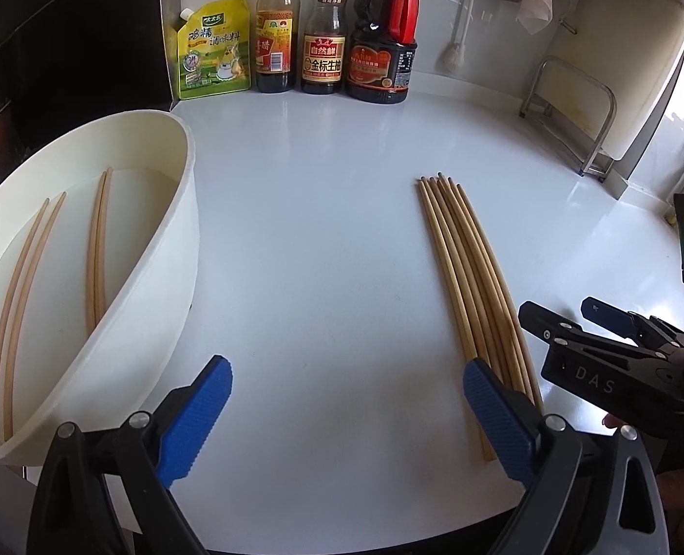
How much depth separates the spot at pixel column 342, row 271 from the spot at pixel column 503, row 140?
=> ~17 cm
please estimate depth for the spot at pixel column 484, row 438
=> ~14 cm
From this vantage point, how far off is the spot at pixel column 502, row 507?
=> ~11 cm
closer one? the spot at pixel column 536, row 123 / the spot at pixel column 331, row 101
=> The spot at pixel column 331, row 101
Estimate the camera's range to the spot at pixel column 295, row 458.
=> ~13 cm
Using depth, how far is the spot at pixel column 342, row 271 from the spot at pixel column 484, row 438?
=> ~14 cm
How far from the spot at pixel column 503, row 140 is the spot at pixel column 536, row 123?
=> ~19 cm
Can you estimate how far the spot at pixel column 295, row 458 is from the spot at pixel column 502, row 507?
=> ~12 cm
